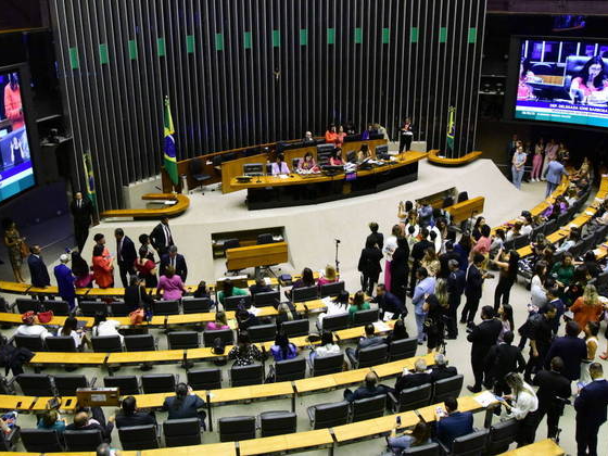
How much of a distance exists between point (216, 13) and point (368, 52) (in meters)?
5.17

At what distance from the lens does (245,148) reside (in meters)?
17.8

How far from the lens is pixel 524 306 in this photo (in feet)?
35.8

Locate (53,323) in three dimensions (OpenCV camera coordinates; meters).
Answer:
(-3.95, 1.50, 9.62)

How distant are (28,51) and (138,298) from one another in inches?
249

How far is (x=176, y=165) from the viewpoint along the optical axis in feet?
49.8

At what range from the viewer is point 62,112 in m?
13.6

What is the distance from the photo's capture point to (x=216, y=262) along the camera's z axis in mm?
13692

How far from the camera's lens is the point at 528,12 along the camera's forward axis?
60.9ft

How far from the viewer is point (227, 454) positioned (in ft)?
21.5

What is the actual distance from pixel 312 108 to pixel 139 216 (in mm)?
7665

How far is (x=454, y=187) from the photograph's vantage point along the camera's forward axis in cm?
1677

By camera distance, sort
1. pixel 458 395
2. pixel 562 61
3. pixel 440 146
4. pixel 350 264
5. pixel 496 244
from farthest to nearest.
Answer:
pixel 440 146 → pixel 562 61 → pixel 350 264 → pixel 496 244 → pixel 458 395

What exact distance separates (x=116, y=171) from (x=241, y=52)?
5.14 metres

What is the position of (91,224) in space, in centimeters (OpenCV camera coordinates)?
(-474, -9, 1360)

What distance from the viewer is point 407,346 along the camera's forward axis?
8.55m

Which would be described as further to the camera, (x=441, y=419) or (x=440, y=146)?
(x=440, y=146)

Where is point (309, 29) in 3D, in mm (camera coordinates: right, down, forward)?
(175, -5927, 18350)

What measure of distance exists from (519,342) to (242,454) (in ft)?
15.8

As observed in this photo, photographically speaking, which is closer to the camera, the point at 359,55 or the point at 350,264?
the point at 350,264

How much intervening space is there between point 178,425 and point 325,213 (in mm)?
8234

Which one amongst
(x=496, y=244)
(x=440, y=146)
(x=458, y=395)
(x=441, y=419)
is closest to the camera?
(x=441, y=419)

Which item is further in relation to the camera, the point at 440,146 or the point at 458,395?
the point at 440,146
